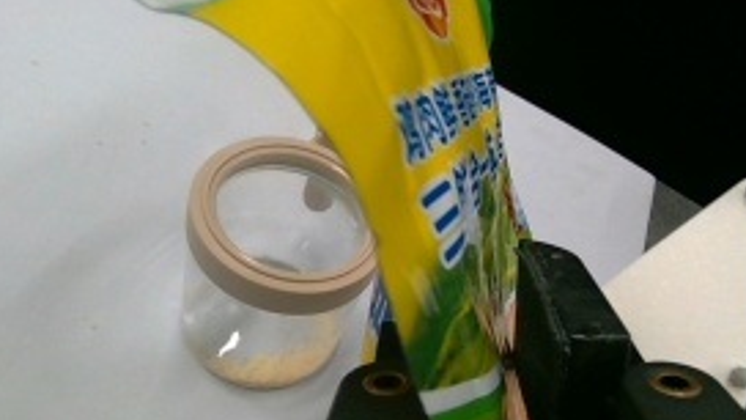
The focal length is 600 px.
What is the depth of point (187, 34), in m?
0.40
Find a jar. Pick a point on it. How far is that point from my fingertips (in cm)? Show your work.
Where the fingertips would meet: at (486, 293), depth ≈ 11.2 cm
Jar: at (256, 325), depth ≈ 24.7 cm
Forward = object depth - fingertip depth = 24.7 - 11.2 = 13.5 cm
Right of the fingertips ≈ -8.3 cm
Down from the fingertips ≈ 1.5 cm
Distance = √(forward² + right² + down²) = √(13.5² + (-8.3)² + 1.5²) = 15.9 cm
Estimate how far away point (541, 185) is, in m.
0.45
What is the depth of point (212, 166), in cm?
23.5
